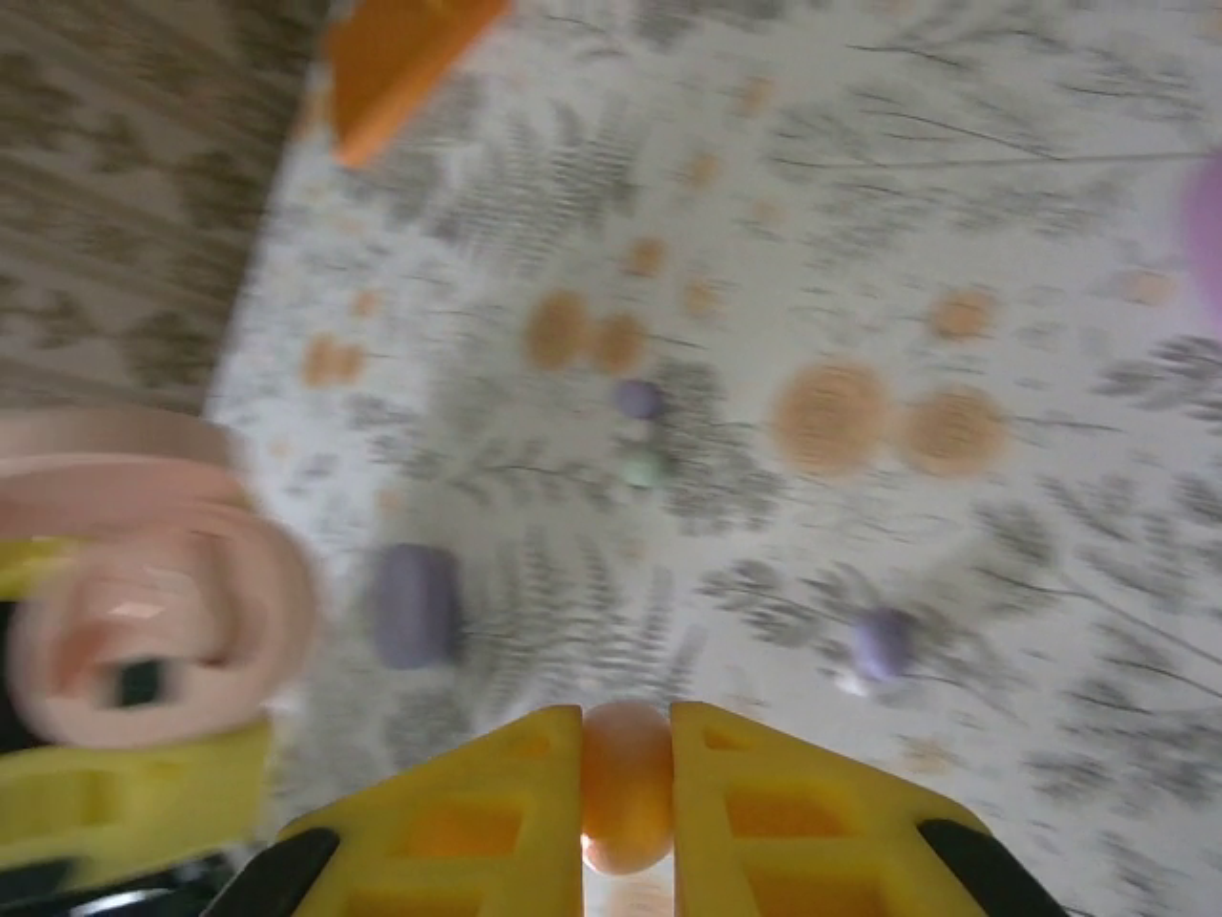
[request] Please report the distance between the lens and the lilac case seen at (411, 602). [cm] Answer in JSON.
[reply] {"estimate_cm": 34.3}
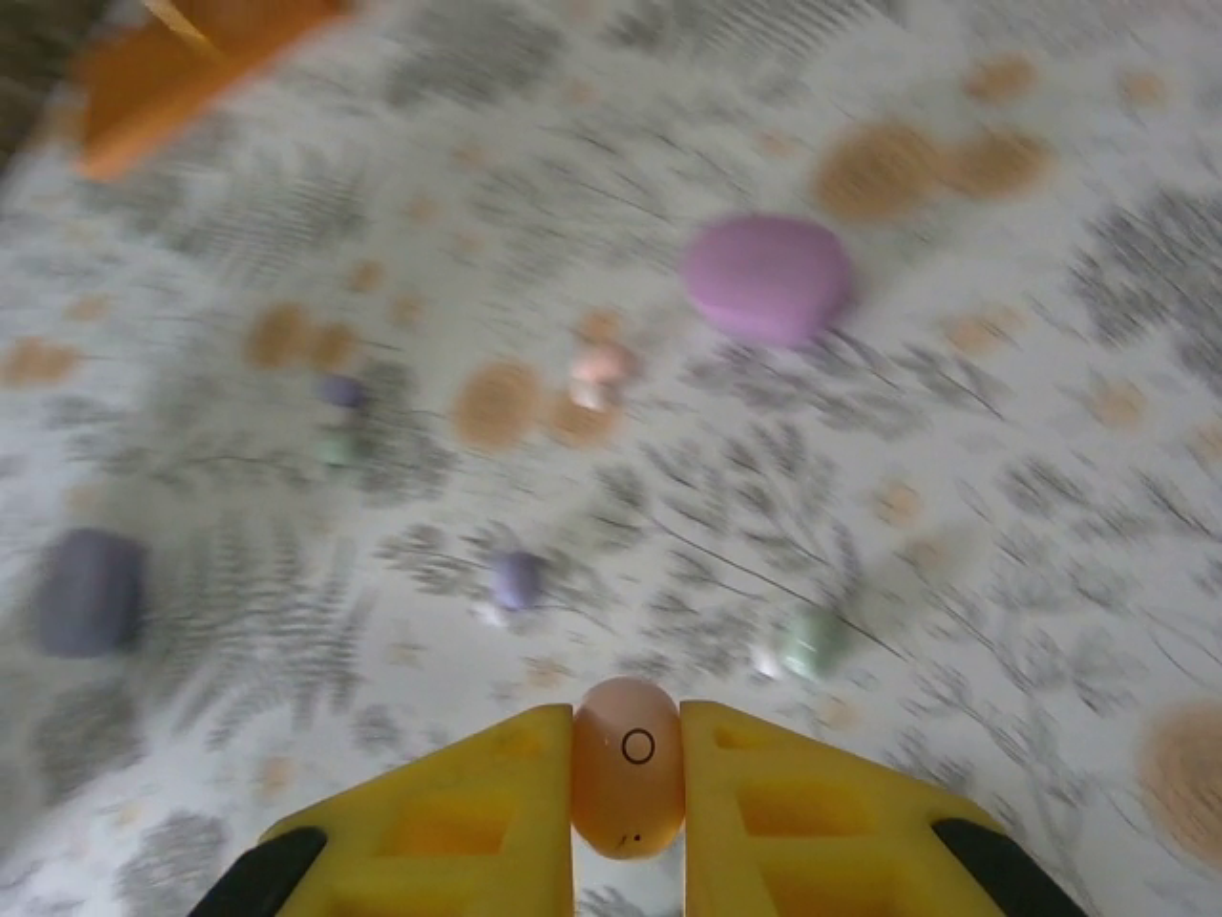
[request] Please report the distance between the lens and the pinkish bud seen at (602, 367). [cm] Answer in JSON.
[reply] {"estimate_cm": 28.1}
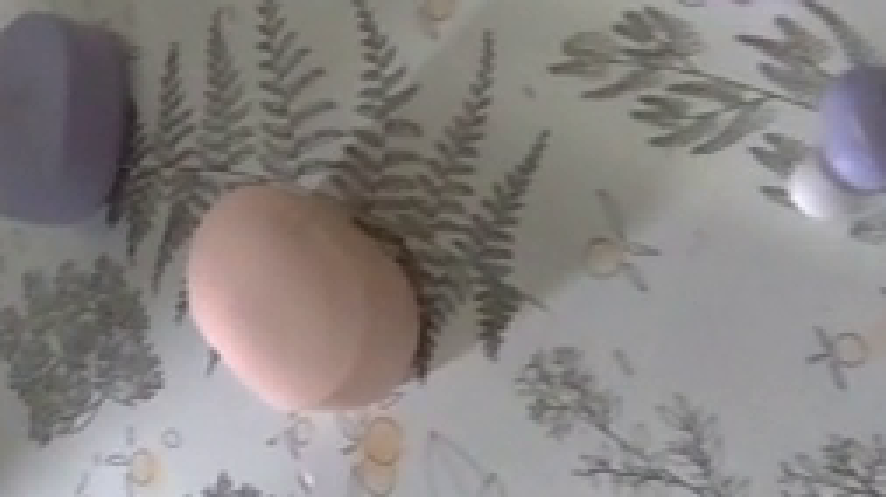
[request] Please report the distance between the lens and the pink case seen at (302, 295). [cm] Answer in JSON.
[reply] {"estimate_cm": 29.5}
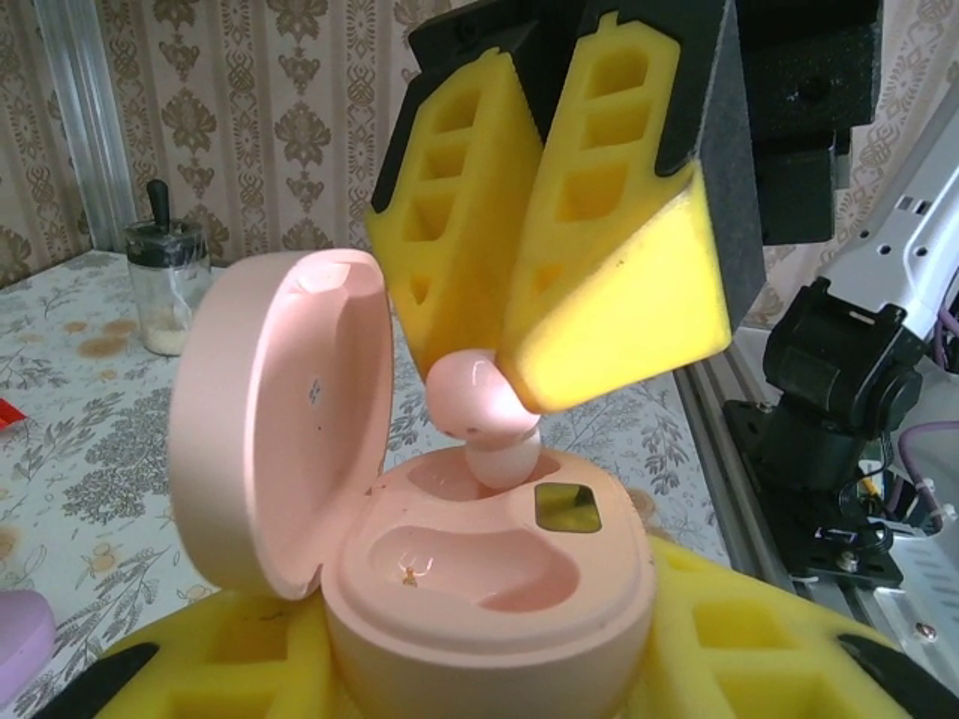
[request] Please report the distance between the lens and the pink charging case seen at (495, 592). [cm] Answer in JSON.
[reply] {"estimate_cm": 6.7}
